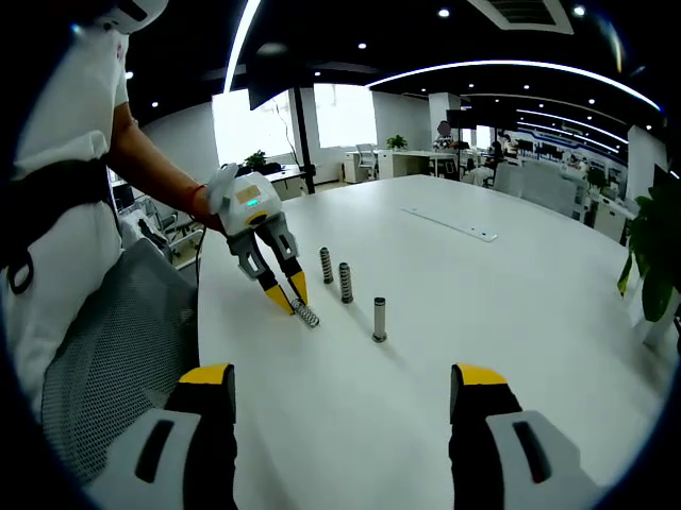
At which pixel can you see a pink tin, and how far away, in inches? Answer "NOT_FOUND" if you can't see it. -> NOT_FOUND
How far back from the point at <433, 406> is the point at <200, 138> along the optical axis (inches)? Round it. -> 121 inches
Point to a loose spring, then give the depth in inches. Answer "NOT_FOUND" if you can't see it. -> <305, 312>, 11 inches
